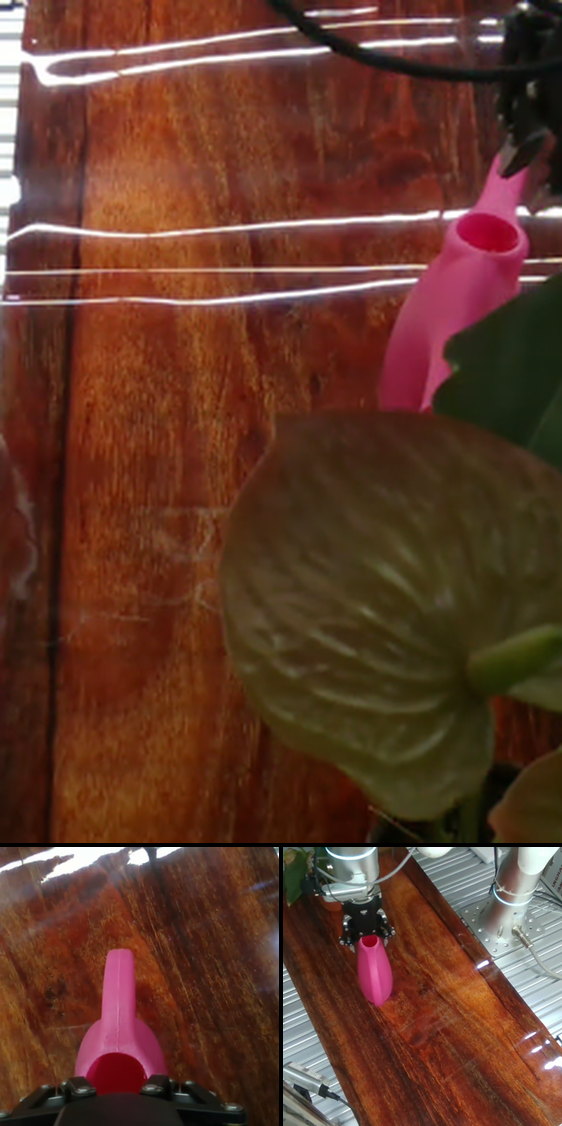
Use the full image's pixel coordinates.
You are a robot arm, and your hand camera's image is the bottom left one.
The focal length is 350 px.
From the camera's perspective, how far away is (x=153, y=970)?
0.470 meters

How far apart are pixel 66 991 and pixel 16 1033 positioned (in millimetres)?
90

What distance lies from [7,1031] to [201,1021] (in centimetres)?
26.6

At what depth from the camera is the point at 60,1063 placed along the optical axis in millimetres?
469

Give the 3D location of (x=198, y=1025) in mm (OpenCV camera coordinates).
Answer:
(77, 50, 457)

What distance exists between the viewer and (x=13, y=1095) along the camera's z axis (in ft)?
1.543

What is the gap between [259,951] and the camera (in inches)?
18.09

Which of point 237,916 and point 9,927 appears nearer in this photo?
point 237,916

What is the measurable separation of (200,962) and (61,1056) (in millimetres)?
225

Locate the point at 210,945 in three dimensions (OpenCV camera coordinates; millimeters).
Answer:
(93, -55, 467)

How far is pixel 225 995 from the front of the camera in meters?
0.458

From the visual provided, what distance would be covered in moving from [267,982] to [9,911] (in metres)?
0.369

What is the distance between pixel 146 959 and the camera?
1.552ft

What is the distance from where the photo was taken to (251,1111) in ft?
1.441

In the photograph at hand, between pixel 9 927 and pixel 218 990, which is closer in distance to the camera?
pixel 218 990

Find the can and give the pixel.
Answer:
(118, 1050)

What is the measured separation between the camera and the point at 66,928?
1.604 ft
